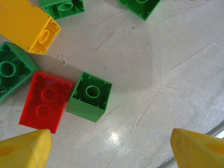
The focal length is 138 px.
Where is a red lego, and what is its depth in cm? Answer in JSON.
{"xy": [45, 101], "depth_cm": 11.7}
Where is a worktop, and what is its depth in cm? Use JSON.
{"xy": [168, 63], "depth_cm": 14.9}
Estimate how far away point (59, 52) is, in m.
0.134
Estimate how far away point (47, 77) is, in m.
0.116
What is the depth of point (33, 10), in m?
0.098
